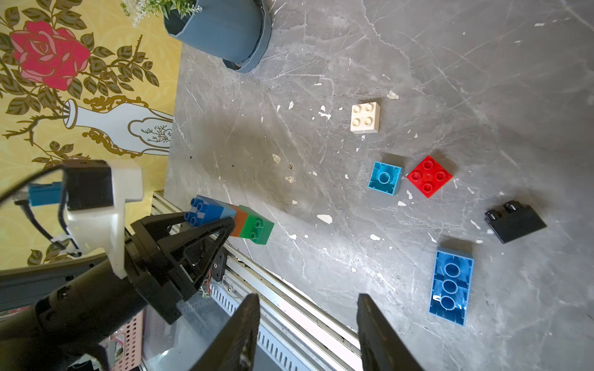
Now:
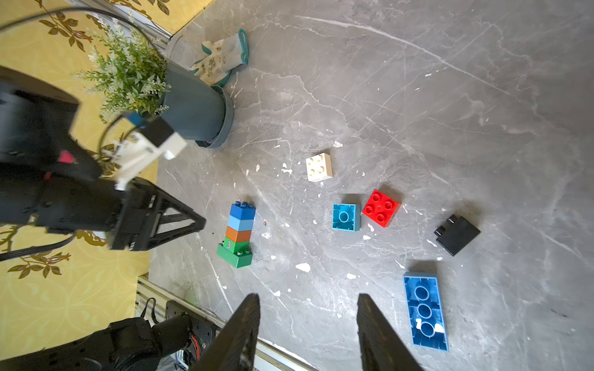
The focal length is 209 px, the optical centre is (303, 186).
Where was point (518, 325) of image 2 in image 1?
[544, 320]
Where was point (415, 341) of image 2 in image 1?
[431, 310]
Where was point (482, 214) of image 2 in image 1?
[547, 208]
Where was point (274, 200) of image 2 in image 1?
[304, 144]
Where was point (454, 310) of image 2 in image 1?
[478, 292]
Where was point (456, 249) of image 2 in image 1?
[508, 238]
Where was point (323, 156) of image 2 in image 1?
[374, 105]
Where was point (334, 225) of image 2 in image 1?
[371, 185]
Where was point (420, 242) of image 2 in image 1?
[462, 221]
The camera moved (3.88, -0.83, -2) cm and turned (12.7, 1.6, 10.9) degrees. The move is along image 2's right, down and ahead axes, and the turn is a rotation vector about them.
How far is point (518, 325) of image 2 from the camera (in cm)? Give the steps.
In image 1: (544, 320)
Lens distortion: small, but non-square pixels can throw off triangulation
Estimated depth ≈ 19.1 cm
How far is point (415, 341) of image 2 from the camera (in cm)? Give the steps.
In image 1: (431, 310)
Lens distortion: small, but non-square pixels can throw off triangulation
Estimated depth ≈ 21.6 cm
